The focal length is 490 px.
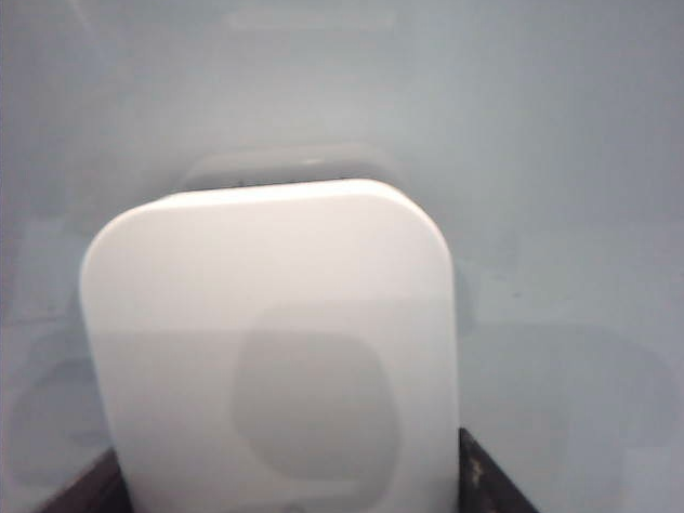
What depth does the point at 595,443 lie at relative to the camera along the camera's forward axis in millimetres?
142

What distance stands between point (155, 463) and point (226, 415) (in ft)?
0.050

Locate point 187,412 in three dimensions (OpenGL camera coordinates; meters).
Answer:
(-0.025, -0.026, -0.082)

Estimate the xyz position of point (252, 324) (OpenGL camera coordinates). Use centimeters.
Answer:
(-1.4, -1.1, -7.8)

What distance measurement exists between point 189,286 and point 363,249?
27mm

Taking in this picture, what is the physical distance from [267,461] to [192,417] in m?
0.015

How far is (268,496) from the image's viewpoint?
0.283 ft

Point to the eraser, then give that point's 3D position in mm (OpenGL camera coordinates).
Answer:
(276, 355), at (-11, -16, -80)

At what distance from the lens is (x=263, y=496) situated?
0.283ft

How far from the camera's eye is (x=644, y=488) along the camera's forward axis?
0.481ft

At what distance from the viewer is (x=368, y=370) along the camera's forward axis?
8.1 centimetres

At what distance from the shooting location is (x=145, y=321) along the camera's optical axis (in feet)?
0.254

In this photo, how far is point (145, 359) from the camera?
3.12 inches

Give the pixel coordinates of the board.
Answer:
(560,126)

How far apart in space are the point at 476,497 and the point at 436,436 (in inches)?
0.60

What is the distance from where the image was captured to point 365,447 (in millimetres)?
85
